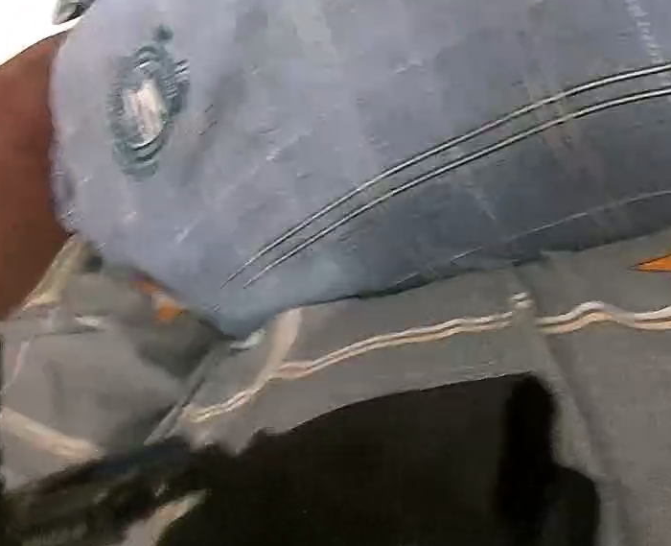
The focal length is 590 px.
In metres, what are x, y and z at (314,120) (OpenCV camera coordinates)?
(-0.022, -0.127, 0.484)

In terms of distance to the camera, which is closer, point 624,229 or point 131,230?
point 624,229

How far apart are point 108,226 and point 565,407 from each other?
612 millimetres

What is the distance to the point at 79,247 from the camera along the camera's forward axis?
763mm

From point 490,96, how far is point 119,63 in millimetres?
443

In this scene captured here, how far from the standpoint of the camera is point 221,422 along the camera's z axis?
461 mm

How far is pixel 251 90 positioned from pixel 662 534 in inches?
18.74

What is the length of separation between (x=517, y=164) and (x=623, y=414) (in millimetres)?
226

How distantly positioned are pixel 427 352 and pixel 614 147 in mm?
185

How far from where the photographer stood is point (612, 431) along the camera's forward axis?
215mm

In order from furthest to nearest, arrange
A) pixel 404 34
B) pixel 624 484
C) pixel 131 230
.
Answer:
pixel 131 230, pixel 404 34, pixel 624 484

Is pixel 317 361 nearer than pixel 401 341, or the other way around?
pixel 401 341

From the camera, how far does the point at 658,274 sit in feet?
0.98

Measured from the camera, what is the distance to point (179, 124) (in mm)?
582

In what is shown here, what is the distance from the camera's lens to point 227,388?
515 millimetres

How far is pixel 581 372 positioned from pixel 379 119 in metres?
0.27

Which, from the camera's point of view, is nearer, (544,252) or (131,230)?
(544,252)

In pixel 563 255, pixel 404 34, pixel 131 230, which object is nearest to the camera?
pixel 563 255

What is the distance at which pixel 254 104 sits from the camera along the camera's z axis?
51.9cm

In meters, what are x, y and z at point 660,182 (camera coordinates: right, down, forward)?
(0.210, -0.069, 0.349)

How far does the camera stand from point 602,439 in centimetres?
21.4

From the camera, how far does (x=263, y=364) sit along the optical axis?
1.679 ft

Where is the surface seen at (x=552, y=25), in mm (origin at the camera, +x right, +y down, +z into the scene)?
(130, -172, 353)
